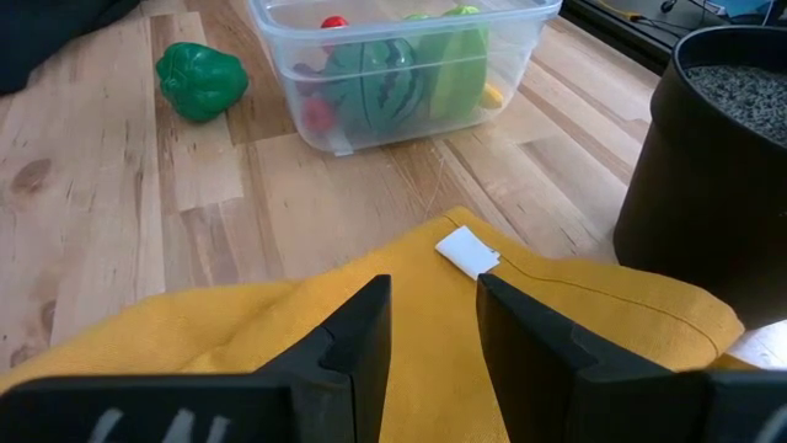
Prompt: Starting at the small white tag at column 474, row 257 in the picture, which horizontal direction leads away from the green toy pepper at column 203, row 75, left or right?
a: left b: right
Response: b

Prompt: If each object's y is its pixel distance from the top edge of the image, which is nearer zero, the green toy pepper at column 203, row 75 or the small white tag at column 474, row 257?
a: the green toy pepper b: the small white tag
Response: a

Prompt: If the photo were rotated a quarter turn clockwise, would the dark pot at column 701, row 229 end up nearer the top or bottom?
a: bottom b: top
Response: a

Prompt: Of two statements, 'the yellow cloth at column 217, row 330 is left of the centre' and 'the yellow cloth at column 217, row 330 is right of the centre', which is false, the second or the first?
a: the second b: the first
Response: a

